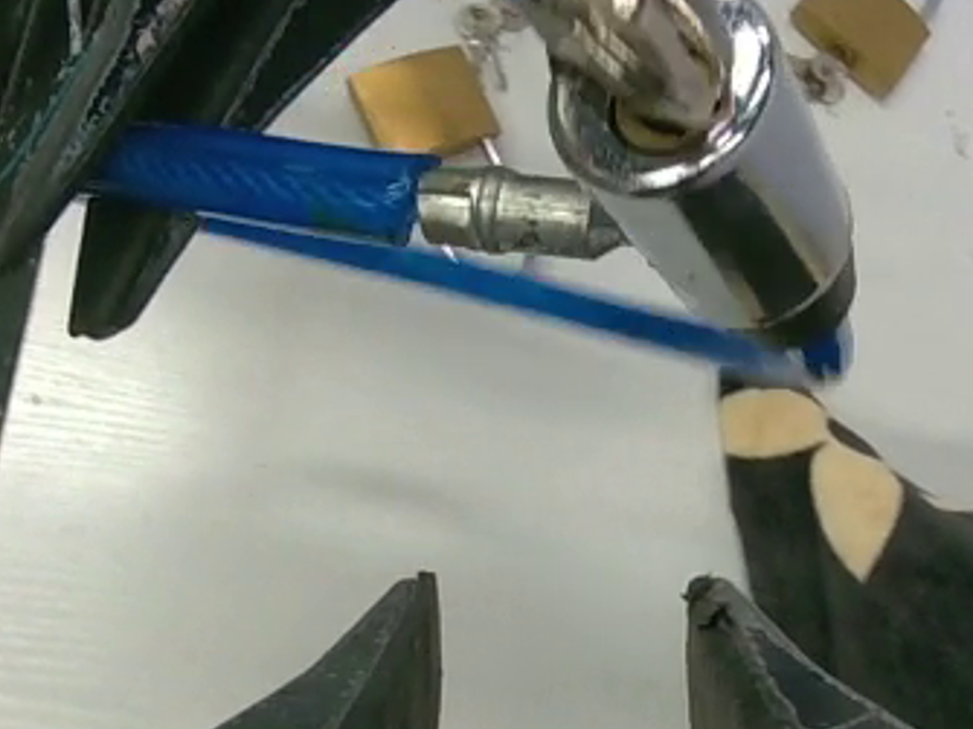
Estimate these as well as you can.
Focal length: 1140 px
How far left or right should I steer the arm to line up with the chrome cylinder seen at (733, 207)?
1.8 centimetres right
Please estimate how far the chrome cylinder seen at (733, 207) lies ahead of the gripper tips along its pointing axis.
1.4 centimetres
